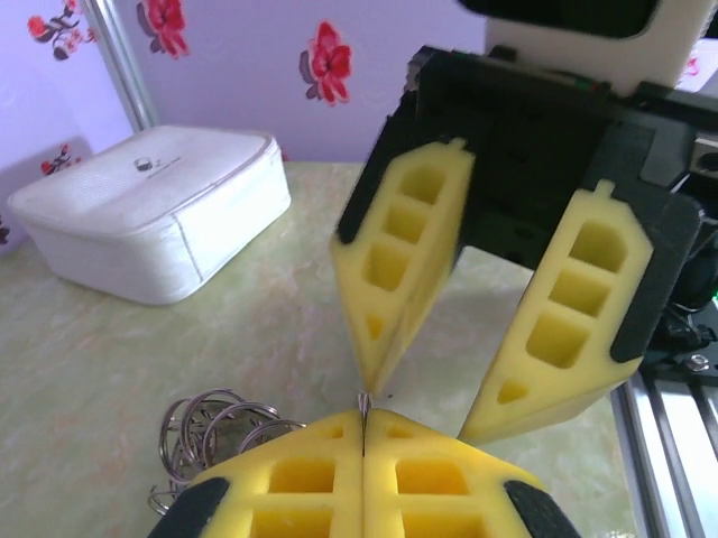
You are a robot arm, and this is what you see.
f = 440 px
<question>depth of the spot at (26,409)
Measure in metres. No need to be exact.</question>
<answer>Approximately 0.37 m.</answer>
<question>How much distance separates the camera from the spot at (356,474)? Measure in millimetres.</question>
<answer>Depth: 66 mm.</answer>
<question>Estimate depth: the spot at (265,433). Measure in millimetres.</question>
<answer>It's 324 mm away.</answer>
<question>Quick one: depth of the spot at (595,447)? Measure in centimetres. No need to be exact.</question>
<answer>Depth: 29 cm.</answer>
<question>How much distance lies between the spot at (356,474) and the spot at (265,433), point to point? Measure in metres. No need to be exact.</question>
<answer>approx 0.28 m</answer>
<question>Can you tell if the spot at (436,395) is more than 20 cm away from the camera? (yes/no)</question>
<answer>yes</answer>
